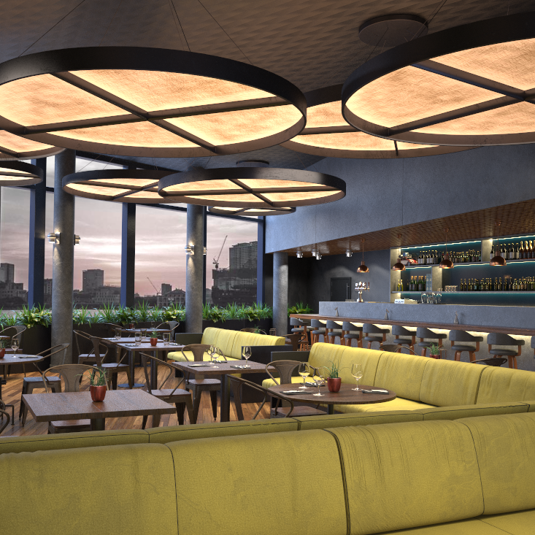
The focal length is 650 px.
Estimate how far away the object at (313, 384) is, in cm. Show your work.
Edge pixels: (298, 385), (325, 383)
Actual span ≈ 22.9 cm
Apparent span = √((325 − 298)² + (385 − 383)²) = 27 px
Distance from the camera = focal length × actual span ÷ apparent span = 650 × 22.9 ÷ 27 = 551.3 cm
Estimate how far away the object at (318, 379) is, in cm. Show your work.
Edge pixels: (317, 367), (319, 395)
Actual span ≈ 21.5 cm
Apparent span = √((319 − 317)² + (395 − 367)²) = 28 px
Distance from the camera = focal length × actual span ÷ apparent span = 650 × 21.5 ÷ 28 = 499.1 cm
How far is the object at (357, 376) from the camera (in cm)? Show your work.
Edge pixels: (357, 363), (357, 390)
Actual span ≈ 21.8 cm
Apparent span = 390 − 363 = 27 px
Distance from the camera = focal length × actual span ÷ apparent span = 650 × 21.8 ÷ 27 = 524.8 cm
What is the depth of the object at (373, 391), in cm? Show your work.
Edge pixels: (361, 390), (388, 392)
Actual span ≈ 21.5 cm
Apparent span = √((388 − 361)² + (392 − 390)²) = 27 px
Distance from the camera = focal length × actual span ÷ apparent span = 650 × 21.5 ÷ 27 = 517.6 cm
